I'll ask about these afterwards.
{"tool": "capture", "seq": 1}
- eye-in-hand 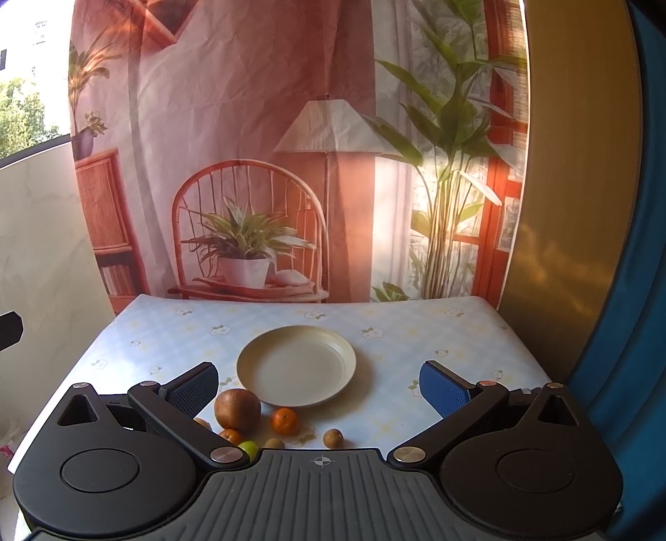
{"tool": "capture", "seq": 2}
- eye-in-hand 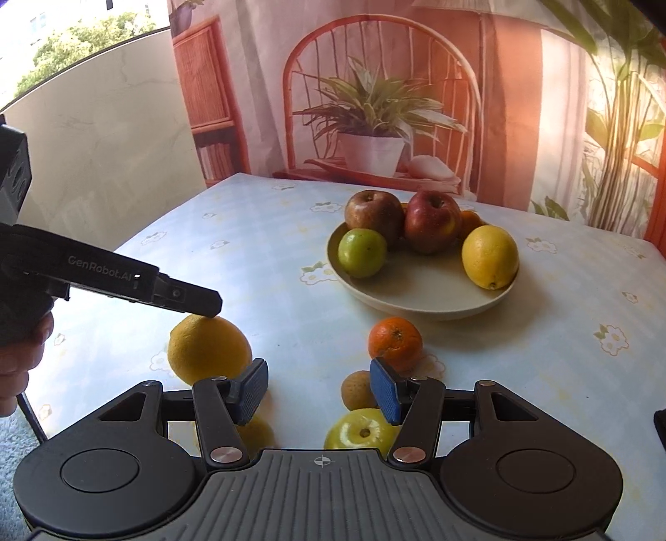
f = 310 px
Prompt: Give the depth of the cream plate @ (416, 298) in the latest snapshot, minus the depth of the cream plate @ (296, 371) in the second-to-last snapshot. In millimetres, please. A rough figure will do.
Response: -244 millimeters

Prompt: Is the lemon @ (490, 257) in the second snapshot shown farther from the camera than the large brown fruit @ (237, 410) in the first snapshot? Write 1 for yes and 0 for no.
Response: 0

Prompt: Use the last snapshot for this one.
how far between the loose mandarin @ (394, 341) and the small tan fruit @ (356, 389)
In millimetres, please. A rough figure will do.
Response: 41 millimeters

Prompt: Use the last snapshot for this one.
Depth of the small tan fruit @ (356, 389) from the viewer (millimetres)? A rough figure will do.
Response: 184 millimeters

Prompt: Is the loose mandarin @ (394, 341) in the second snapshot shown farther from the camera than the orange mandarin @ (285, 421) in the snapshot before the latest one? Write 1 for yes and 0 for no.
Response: 0

